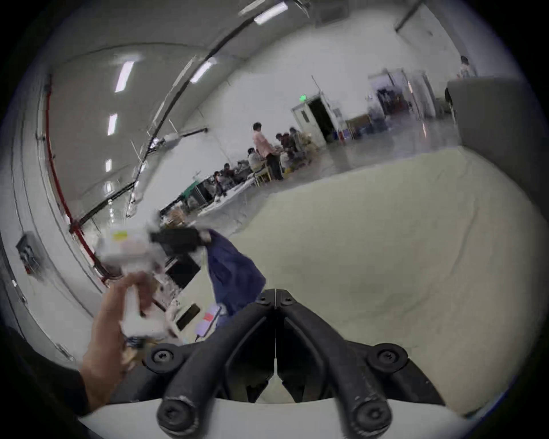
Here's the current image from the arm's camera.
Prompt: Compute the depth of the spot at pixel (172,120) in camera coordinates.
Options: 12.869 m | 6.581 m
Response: 6.581 m

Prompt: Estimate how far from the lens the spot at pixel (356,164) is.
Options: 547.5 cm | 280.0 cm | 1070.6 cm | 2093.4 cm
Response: 280.0 cm

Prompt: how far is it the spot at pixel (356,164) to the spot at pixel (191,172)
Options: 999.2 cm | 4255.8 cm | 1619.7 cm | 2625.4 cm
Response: 999.2 cm

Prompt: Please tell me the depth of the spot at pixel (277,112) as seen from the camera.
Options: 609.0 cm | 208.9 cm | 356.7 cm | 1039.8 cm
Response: 609.0 cm

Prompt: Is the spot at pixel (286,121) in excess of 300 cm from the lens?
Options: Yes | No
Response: Yes

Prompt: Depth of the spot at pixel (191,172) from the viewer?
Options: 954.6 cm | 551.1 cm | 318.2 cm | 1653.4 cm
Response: 954.6 cm

